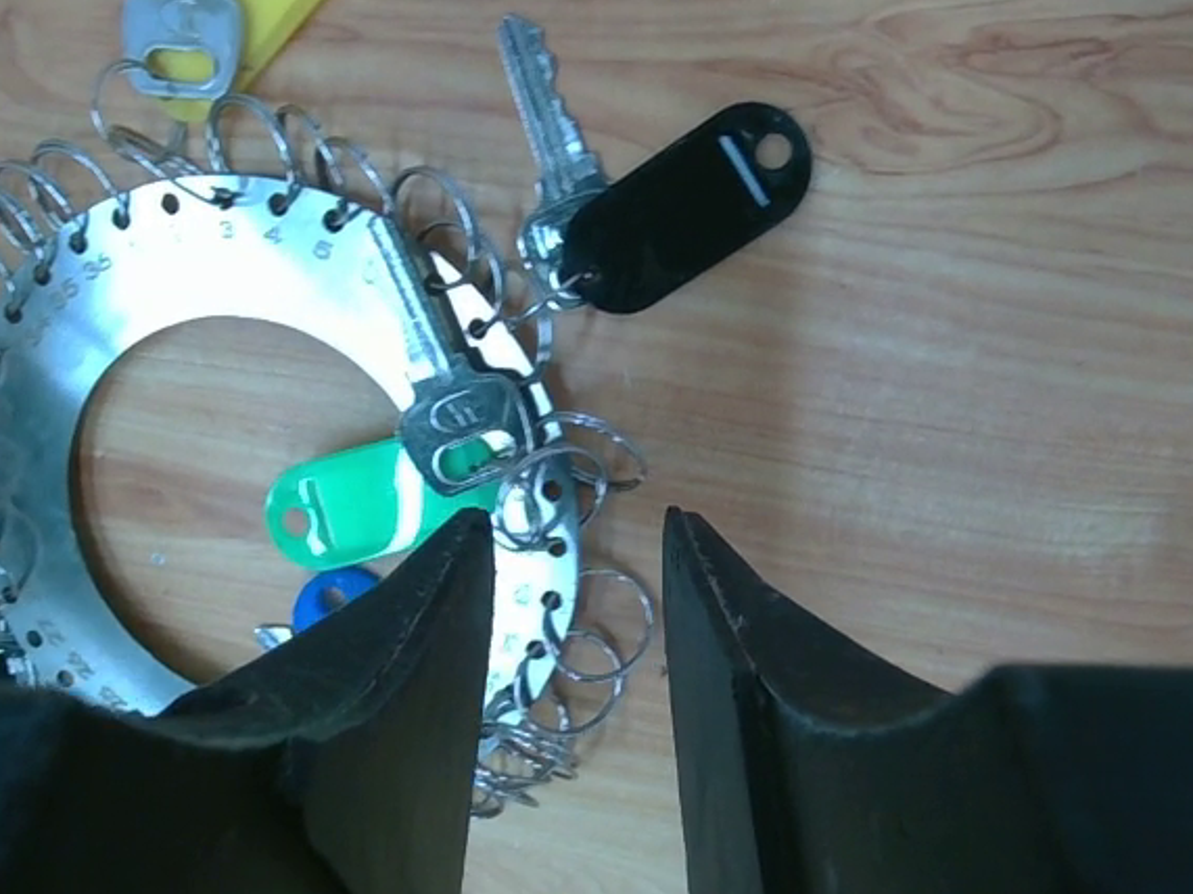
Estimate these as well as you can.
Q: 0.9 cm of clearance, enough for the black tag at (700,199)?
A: no
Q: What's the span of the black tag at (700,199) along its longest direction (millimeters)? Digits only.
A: 48
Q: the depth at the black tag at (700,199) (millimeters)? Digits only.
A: 159
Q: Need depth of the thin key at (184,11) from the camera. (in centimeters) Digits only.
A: 16.5
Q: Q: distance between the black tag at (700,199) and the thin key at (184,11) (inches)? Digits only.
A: 4.0
